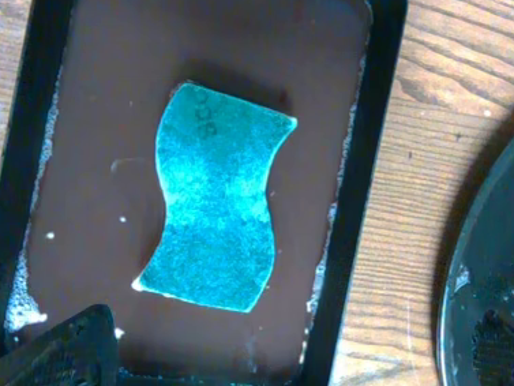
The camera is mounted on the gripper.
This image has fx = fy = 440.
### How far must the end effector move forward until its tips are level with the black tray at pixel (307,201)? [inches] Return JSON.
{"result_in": 7}

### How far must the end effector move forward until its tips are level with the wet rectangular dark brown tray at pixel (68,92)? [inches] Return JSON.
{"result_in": 7}

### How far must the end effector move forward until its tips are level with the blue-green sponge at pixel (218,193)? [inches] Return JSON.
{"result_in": 6}

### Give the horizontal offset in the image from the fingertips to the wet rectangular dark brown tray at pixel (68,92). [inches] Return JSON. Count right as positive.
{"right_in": -5}

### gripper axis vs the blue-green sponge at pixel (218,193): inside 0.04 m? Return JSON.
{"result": false}

